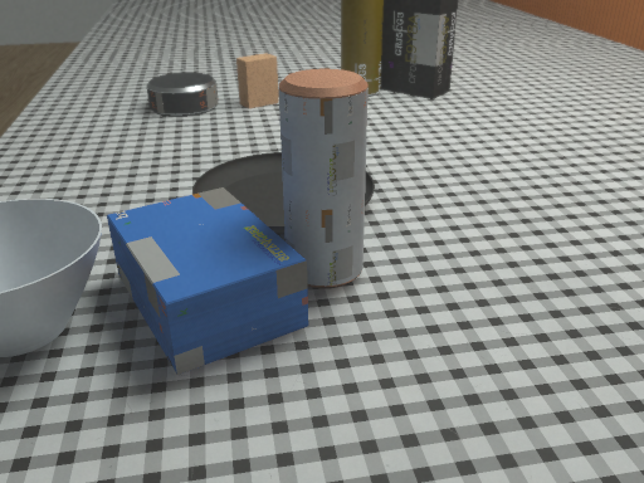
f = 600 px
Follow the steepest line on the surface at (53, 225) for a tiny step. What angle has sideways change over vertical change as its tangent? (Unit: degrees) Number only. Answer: 24
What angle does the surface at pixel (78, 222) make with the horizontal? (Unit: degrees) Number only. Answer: 69
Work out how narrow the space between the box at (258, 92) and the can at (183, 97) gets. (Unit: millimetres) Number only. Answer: 27
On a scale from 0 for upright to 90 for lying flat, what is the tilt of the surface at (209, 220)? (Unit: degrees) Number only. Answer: 90
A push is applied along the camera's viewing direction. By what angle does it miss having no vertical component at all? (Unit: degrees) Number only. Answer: 29
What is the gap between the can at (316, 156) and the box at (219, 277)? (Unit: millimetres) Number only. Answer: 15
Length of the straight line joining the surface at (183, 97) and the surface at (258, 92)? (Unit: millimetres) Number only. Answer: 95
